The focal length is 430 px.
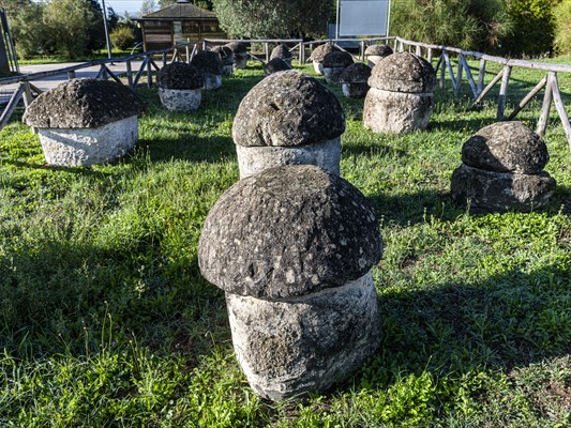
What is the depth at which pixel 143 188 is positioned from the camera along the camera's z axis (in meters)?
6.45

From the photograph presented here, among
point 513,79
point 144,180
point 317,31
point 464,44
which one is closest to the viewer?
point 144,180

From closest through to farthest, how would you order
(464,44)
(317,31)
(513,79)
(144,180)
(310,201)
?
1. (310,201)
2. (144,180)
3. (513,79)
4. (464,44)
5. (317,31)

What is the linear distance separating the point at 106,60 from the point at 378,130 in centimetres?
896

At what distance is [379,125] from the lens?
9065 mm

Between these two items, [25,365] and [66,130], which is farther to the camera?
[66,130]

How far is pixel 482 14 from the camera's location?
2431 cm

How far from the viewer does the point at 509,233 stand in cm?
501

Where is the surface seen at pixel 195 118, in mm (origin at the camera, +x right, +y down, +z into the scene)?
(-2296, -2444, 10864)

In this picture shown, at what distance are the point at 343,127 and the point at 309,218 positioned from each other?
3274 mm

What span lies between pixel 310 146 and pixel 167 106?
7393mm

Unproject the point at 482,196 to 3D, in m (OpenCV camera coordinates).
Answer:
(2.55, -0.23, 5.53)

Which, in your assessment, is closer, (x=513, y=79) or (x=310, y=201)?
(x=310, y=201)

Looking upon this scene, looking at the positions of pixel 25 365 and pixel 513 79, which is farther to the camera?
pixel 513 79

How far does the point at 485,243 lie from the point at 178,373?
3.64m

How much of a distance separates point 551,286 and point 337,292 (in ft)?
7.99

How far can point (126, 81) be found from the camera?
54.8 ft

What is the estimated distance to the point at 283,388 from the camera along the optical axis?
302 cm

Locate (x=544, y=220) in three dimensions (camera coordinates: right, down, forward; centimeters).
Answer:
(315, 9, 519)

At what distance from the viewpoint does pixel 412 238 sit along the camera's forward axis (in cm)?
501

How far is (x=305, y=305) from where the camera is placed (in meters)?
2.83

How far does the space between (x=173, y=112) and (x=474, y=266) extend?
29.8 ft

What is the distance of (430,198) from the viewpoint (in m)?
6.05
